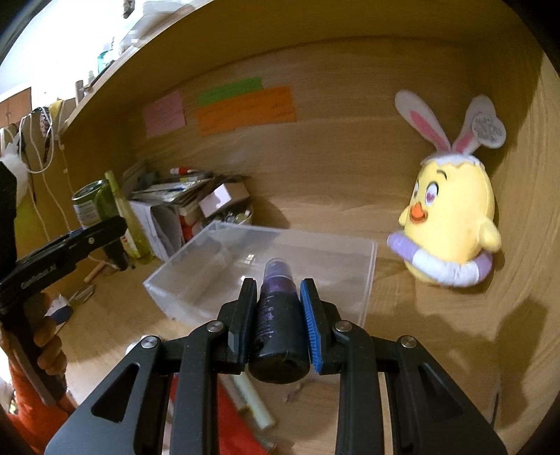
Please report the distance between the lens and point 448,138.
around 236 millimeters

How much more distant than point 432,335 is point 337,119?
around 117 millimeters

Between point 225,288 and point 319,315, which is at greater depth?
point 225,288

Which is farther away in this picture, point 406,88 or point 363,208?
point 363,208

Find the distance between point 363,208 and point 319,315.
around 325 millimeters

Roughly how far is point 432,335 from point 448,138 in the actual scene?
around 291 millimeters

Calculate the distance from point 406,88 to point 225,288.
around 420 millimeters

